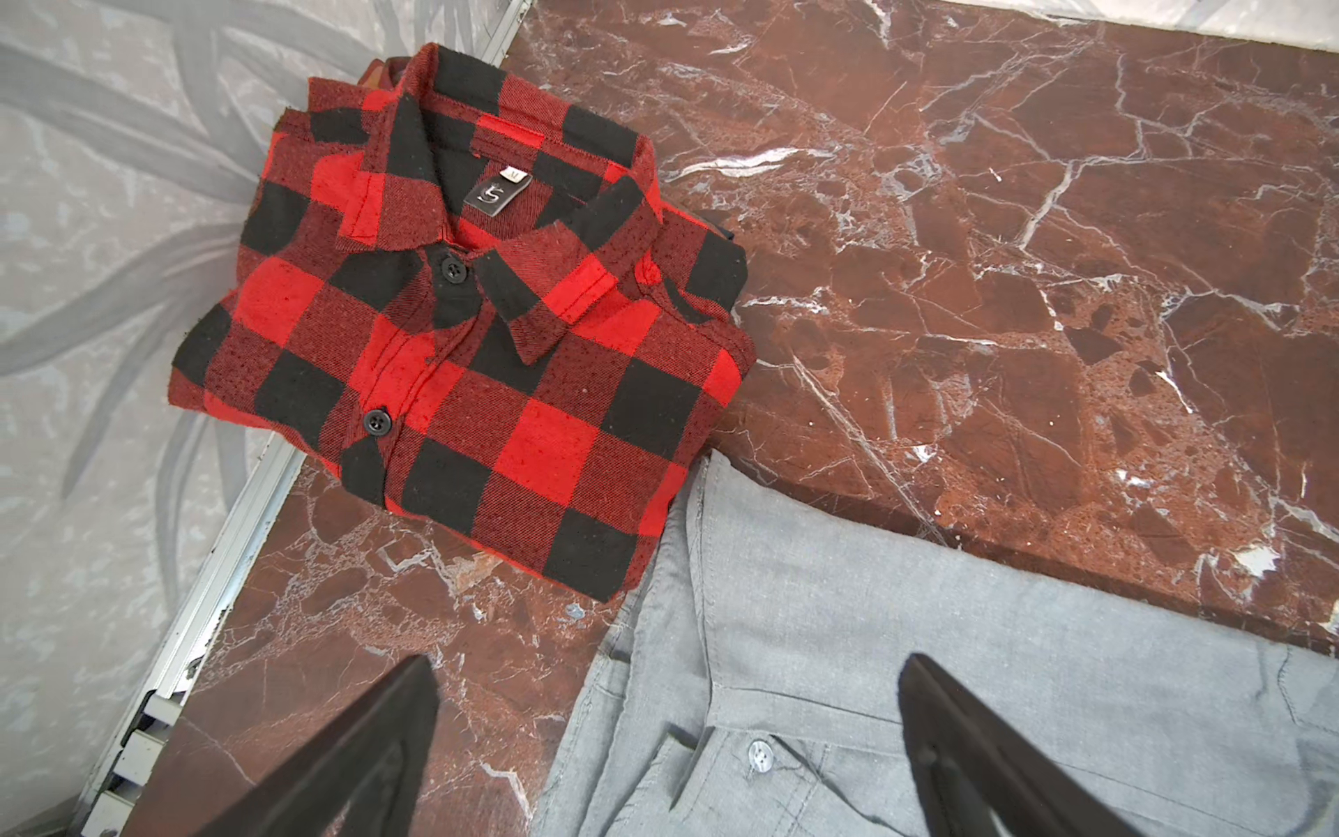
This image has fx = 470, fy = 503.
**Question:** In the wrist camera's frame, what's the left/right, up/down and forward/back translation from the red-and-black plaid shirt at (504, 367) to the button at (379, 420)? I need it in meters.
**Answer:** 0.057 m to the left, 0.024 m down, 0.010 m back

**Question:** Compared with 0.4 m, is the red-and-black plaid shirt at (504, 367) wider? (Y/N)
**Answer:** N

